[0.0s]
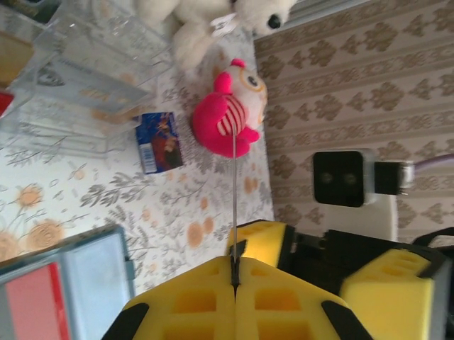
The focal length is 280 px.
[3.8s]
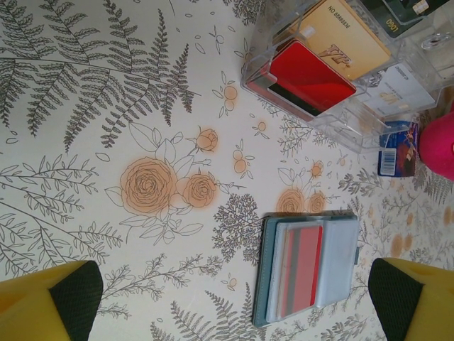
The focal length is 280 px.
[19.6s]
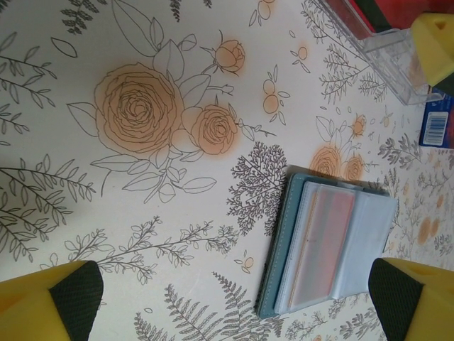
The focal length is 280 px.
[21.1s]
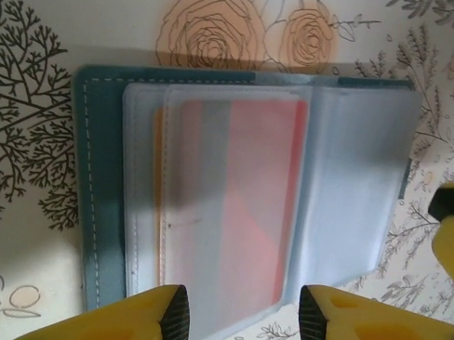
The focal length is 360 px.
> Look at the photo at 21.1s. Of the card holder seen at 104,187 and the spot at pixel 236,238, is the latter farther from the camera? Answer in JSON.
{"answer": true}
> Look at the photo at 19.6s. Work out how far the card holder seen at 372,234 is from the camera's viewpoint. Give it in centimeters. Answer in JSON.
{"answer_cm": 25.0}
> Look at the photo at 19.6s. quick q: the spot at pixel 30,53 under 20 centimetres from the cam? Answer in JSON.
{"answer": true}
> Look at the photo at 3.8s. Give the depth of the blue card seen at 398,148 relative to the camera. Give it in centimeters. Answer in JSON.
{"answer_cm": 35.2}
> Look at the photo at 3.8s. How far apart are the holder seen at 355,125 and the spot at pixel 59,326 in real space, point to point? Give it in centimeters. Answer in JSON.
{"answer_cm": 33.9}
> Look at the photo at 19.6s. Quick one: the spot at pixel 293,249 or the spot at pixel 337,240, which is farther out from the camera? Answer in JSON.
{"answer": "spot at pixel 337,240"}
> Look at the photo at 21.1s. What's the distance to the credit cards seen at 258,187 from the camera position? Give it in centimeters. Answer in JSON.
{"answer_cm": 12.5}
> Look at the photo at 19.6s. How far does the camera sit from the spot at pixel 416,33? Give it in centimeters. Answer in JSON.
{"answer_cm": 16.1}
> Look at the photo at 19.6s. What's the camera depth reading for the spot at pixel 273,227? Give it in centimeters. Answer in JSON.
{"answer_cm": 18.9}
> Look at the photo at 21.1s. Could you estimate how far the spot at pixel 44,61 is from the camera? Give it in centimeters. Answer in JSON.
{"answer_cm": 9.0}
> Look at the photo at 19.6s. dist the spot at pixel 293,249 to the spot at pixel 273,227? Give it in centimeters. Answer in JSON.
{"answer_cm": 2.0}
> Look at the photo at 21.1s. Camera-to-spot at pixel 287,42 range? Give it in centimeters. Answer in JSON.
{"answer_cm": 13.0}
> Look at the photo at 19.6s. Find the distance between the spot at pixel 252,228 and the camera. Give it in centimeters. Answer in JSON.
{"answer_cm": 17.7}
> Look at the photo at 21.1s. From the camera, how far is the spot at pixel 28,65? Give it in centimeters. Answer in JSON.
{"answer_cm": 8.8}
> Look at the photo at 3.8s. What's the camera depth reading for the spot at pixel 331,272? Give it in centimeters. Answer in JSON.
{"answer_cm": 30.8}
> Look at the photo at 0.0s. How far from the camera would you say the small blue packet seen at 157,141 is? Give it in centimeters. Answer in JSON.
{"answer_cm": 33.7}
